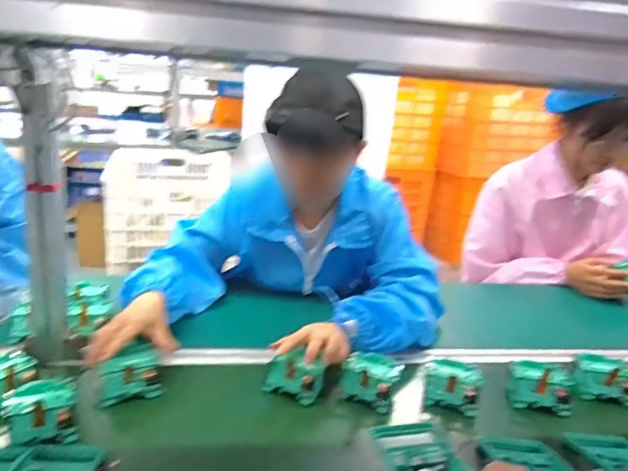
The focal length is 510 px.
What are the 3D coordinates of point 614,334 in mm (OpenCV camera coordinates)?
(629, 208, 1127)

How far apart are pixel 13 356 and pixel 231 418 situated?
12.25 inches

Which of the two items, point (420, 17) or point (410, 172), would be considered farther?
point (410, 172)

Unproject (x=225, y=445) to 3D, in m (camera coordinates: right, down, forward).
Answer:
(-0.113, 0.268, 0.646)

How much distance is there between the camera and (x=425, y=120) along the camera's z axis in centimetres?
205.7

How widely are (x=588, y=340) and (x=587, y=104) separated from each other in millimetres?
500

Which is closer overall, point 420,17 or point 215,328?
point 420,17

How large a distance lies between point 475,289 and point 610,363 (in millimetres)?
444

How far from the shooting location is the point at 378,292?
2.944 ft

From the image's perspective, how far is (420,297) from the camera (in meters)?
0.916

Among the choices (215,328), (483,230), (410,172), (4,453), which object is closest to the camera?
(4,453)

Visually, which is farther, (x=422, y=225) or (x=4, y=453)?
(x=422, y=225)

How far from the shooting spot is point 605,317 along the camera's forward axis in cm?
113.6

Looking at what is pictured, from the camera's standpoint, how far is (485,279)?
4.227 ft

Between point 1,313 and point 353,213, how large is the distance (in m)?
0.638

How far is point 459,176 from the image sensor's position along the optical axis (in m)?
2.192

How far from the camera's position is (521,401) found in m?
0.749

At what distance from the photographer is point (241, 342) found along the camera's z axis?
0.902 m

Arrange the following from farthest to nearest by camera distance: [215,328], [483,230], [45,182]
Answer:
1. [483,230]
2. [215,328]
3. [45,182]

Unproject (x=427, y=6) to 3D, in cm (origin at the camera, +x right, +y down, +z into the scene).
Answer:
(6.5, -13.3, 30.4)

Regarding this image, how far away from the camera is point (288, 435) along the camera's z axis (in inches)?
26.17

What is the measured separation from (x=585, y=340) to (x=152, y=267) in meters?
0.926

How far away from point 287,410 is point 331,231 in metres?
0.382
